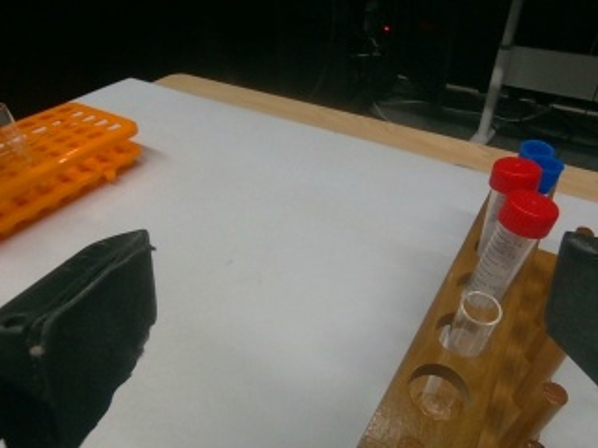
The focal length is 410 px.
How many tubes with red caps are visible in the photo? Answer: There are two tubes with red caps.
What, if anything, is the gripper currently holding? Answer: The gripper is not holding anything.
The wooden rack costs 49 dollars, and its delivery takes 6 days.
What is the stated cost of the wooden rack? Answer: The stated cost of the wooden rack is 49 dollars.
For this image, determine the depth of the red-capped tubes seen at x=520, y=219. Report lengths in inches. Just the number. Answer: 6.2
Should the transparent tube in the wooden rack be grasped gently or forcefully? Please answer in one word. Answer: Gently
